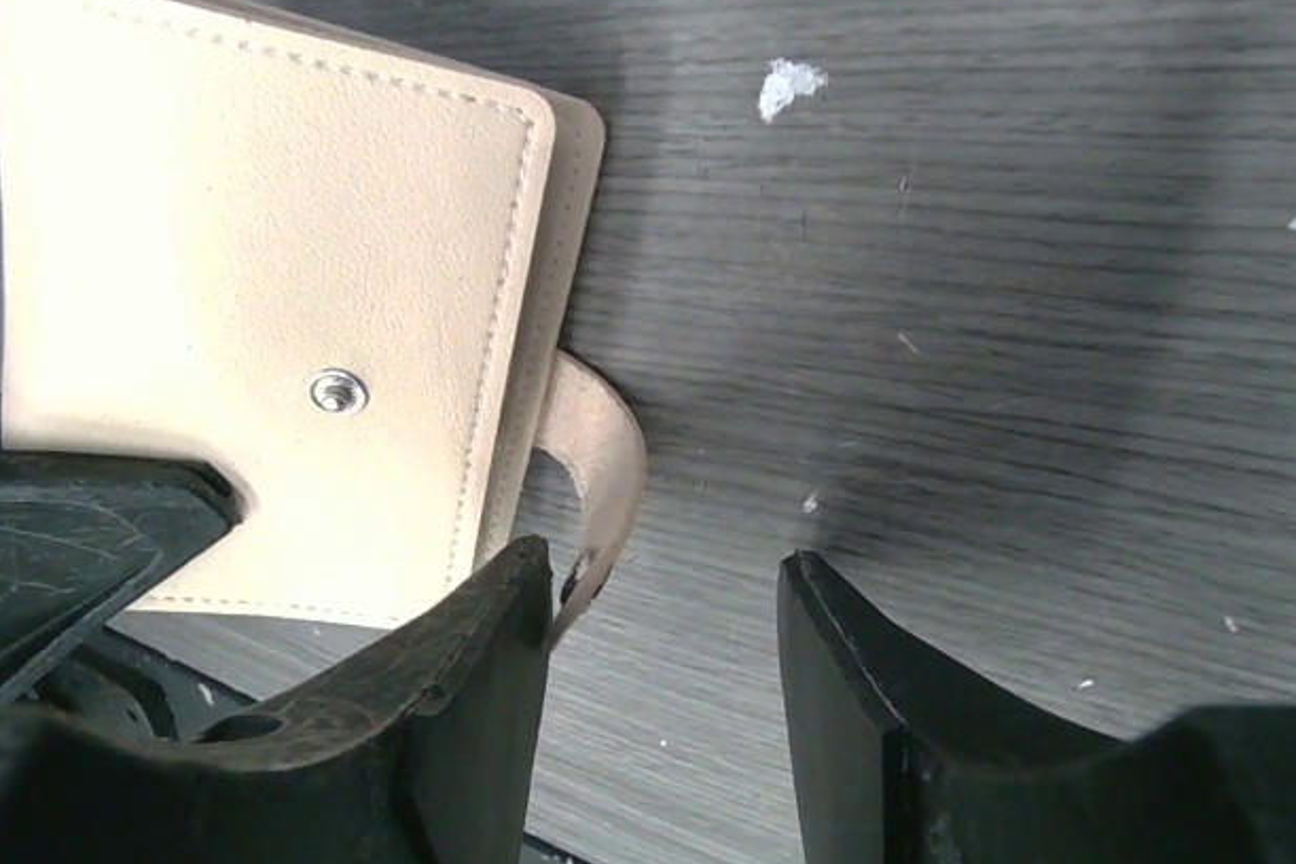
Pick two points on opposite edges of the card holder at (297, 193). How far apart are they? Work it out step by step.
Actual span ≈ 8.1 cm
Edges: (4, 287), (567, 300)
Span in pixels = √((567 - 4)² + (300 - 287)²) = 563 px
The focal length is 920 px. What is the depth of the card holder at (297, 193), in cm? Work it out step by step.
Depth = focal length · actual span / span in pixels = 920 · 8.1 / 563 = 13.2 cm
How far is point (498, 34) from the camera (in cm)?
13.8
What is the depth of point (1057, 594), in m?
0.134
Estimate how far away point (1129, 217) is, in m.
0.106
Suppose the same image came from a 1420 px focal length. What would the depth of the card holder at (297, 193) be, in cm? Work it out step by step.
Depth = focal length · actual span / span in pixels = 1420 · 8.1 / 563 = 20.4 cm
